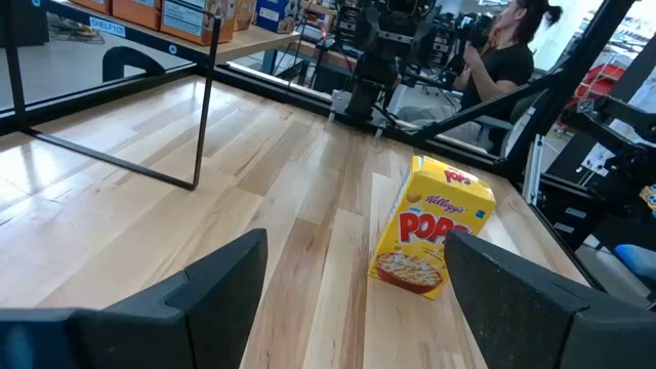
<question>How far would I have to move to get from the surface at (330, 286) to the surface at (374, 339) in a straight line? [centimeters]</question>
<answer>about 6.1 centimeters</answer>
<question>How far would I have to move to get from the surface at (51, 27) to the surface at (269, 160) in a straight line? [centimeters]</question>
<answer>about 417.9 centimeters</answer>
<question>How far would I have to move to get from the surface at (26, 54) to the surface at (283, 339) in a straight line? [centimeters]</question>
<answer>about 362.0 centimeters</answer>
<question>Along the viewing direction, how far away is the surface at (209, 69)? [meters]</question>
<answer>about 0.303 meters</answer>
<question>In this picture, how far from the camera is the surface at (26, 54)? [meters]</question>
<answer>about 2.659 meters</answer>
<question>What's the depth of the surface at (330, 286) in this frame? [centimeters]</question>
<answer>about 30.8 centimeters</answer>
